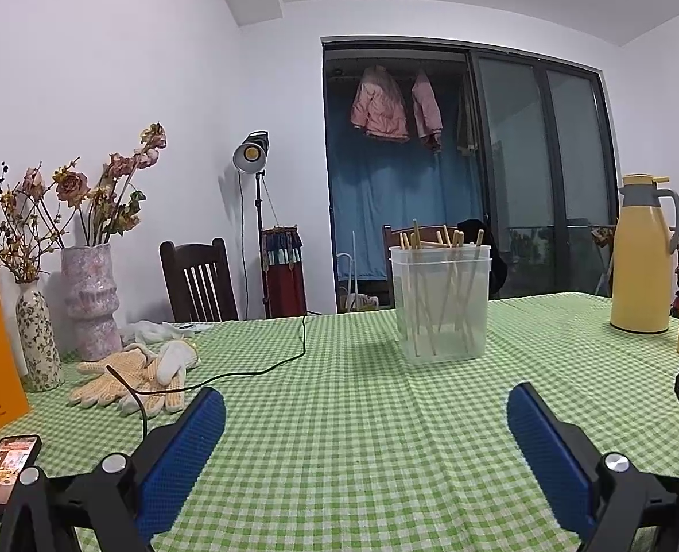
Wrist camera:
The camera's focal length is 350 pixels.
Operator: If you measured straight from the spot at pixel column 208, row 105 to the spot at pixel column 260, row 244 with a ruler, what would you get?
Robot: 85.6 cm
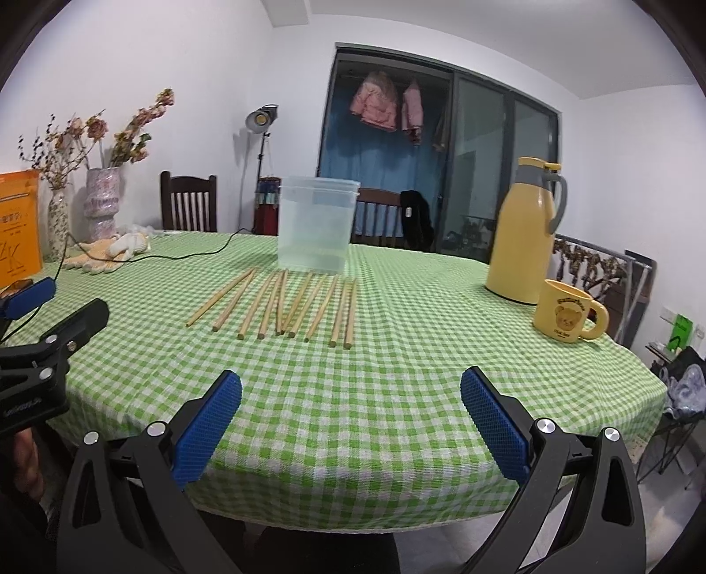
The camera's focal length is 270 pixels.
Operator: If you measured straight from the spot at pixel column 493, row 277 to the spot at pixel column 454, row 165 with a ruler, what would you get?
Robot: 201.4 cm
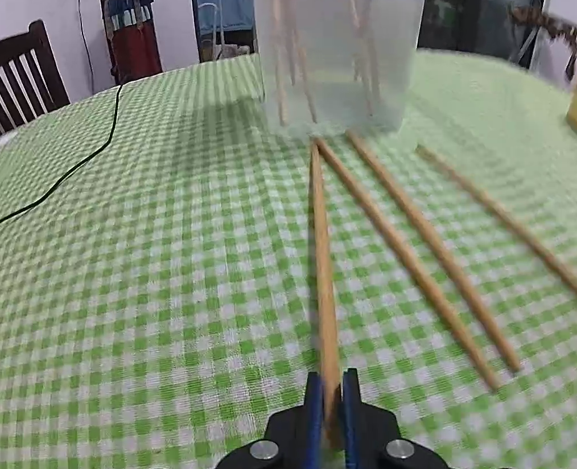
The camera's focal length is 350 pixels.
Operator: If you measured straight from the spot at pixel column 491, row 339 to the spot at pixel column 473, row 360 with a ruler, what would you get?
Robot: 1.7 cm
